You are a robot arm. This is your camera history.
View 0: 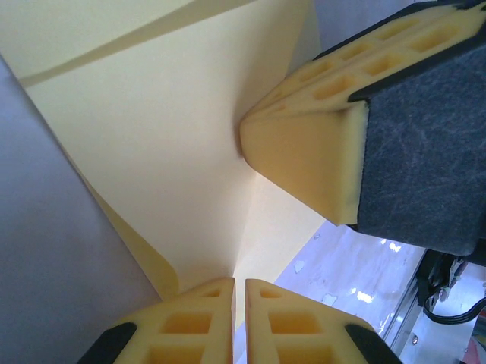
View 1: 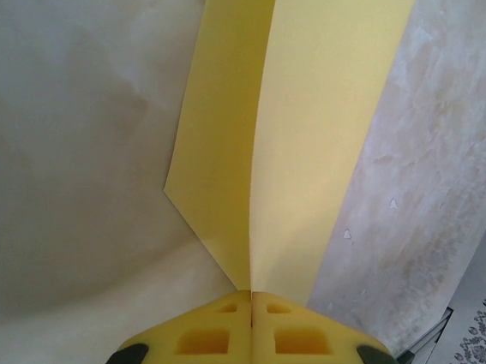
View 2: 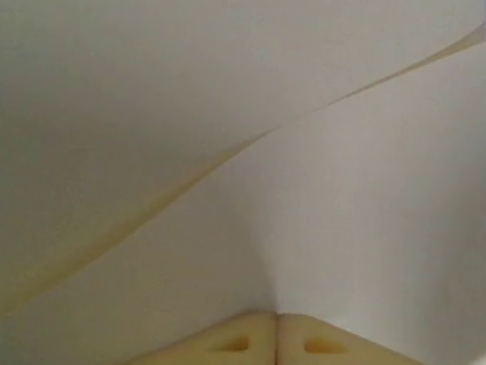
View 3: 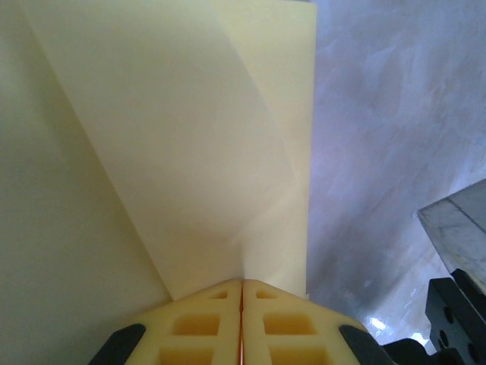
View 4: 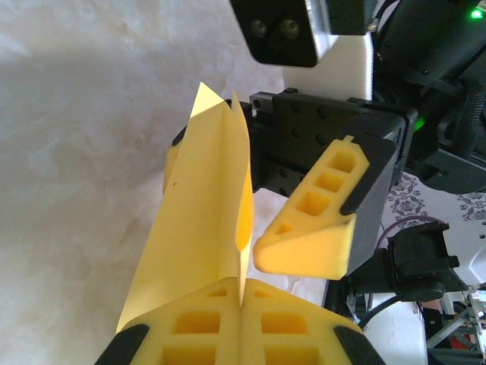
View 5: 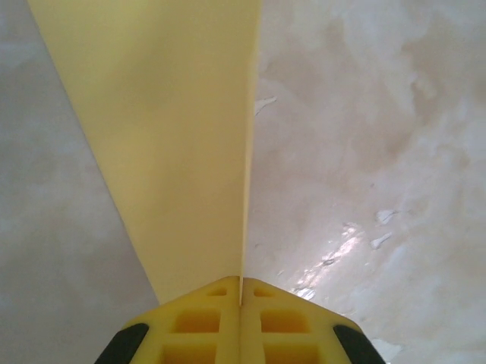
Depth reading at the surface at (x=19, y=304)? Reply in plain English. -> The surface at (x=19, y=304) sits about 10.4 cm away.
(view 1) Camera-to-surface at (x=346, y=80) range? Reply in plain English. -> Around 12.7 cm.
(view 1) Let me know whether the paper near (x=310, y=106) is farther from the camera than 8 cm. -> yes
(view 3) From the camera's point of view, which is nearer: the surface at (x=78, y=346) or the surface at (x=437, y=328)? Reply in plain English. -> That would be the surface at (x=78, y=346).
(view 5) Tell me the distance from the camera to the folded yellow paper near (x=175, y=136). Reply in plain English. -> I'd estimate 11.4 cm.
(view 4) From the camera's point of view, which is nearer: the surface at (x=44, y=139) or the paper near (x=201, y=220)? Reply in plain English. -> That would be the paper near (x=201, y=220).
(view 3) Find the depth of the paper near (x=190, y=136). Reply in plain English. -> I'd estimate 7.0 cm.
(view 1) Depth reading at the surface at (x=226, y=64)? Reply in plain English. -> 8.5 cm or so.
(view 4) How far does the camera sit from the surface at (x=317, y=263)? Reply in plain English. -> It's 11.4 cm away.
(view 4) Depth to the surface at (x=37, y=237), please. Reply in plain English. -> 14.6 cm, roughly.
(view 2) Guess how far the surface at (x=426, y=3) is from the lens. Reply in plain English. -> Close to 9.6 cm.
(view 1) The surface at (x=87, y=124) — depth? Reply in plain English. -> The surface at (x=87, y=124) sits about 7.8 cm away.
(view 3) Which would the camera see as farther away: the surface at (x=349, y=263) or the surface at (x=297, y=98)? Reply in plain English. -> The farther one is the surface at (x=349, y=263).
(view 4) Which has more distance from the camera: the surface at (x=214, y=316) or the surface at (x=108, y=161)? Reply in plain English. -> It would be the surface at (x=108, y=161).
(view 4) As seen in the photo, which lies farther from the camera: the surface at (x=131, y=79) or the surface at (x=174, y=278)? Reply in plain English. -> The surface at (x=131, y=79) is deeper.
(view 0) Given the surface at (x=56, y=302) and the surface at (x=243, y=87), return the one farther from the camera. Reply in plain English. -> The farther one is the surface at (x=243, y=87).
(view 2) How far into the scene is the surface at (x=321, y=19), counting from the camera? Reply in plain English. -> 8.5 cm from the camera.
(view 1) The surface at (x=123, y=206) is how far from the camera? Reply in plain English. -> Depth: 9.2 cm.
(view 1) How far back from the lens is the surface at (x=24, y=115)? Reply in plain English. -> Estimated at 6.9 cm.
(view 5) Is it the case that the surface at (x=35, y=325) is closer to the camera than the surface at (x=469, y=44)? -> yes
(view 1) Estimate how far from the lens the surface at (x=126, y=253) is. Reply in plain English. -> About 9.8 cm.
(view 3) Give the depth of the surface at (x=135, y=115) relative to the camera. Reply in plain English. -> The camera is 6.1 cm from the surface at (x=135, y=115).
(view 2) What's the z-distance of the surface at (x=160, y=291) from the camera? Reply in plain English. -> I'd estimate 8.3 cm.
